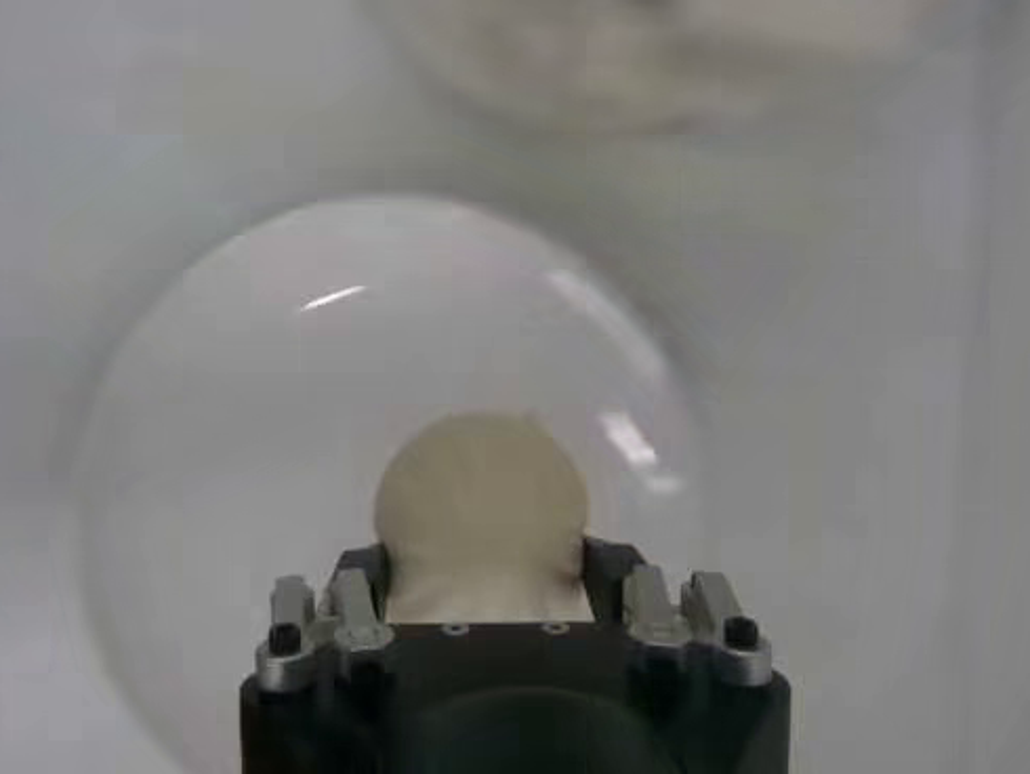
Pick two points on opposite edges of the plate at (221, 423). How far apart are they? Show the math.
Real size ≈ 29.6 cm
Edges: (85, 570), (638, 324)
Size in pixels = √((638 − 85)² + (570 − 324)²) = 605 px
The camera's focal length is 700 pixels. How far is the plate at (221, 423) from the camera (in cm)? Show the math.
Distance = focal length × real size / size in pixels = 700 × 29.6 / 605 = 34.2 cm
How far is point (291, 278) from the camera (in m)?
0.338
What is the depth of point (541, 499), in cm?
23.0
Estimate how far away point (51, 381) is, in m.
0.332
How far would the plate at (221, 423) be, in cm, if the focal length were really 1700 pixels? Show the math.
Distance = focal length × real size / size in pixels = 1700 × 29.6 / 605 = 83.2 cm
